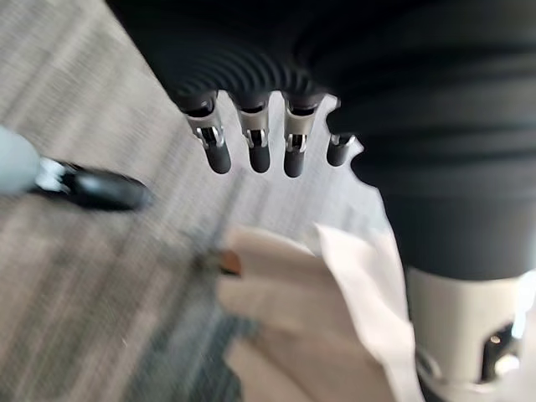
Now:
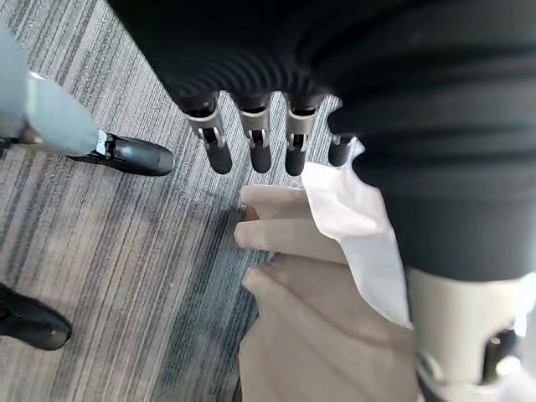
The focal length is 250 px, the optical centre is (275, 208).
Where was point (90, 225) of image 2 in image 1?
[28, 271]
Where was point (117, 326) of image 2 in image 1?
[52, 395]
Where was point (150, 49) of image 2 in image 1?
on the gripper
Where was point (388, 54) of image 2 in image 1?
on the gripper
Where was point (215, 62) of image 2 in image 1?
on the gripper
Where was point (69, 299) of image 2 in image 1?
out of view
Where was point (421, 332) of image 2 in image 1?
on the gripper
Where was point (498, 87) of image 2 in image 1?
on the gripper
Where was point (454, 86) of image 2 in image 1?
on the gripper
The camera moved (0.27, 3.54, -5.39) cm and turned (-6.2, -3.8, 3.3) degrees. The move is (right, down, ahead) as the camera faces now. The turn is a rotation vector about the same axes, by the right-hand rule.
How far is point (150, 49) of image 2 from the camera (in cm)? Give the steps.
Match in image 1: it moves with the camera, so can't triangulate
Depth ≈ 7.0 cm
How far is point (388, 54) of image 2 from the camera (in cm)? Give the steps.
Match in image 1: it moves with the camera, so can't triangulate
Depth ≈ 4.8 cm
